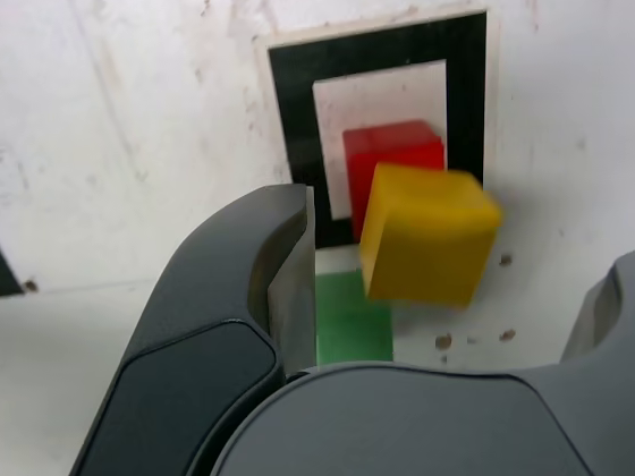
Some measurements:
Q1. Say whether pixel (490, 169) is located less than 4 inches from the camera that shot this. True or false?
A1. False.

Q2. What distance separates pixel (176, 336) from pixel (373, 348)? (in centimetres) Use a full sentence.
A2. Measured in 3D, the distance from pixel (176, 336) to pixel (373, 348) is 21.0 centimetres.

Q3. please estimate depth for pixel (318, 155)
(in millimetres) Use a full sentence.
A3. In camera coordinates, pixel (318, 155) has a depth of 217 millimetres.

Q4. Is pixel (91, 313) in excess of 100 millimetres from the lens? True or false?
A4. True.

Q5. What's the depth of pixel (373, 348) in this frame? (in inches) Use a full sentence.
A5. Measured from the camera, pixel (373, 348) is 10.6 inches away.

